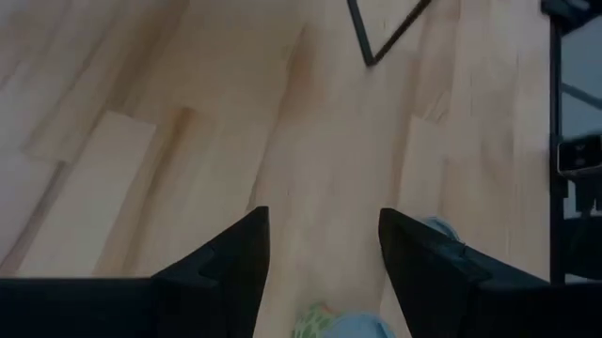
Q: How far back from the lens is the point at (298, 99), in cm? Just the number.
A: 29.8
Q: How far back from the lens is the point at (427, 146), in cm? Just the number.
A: 32.6
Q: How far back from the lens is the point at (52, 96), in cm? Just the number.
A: 24.1
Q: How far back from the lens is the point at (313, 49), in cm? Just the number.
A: 31.7
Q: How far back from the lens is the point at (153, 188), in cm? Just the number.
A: 24.4
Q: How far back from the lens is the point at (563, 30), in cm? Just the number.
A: 44.4
